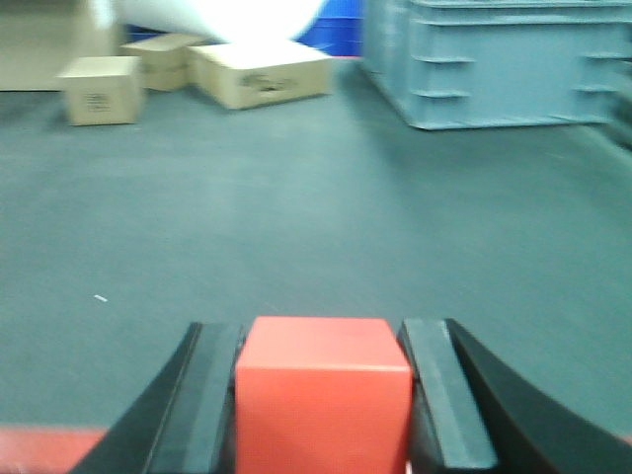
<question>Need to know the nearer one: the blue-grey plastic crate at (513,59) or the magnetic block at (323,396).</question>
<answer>The magnetic block</answer>
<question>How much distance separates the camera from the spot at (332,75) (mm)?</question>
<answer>Around 1253 mm</answer>
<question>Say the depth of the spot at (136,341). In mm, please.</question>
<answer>Around 472 mm</answer>
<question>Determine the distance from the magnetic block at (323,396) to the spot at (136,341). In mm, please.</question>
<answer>Around 427 mm</answer>
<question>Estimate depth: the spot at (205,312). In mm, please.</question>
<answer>Around 508 mm</answer>
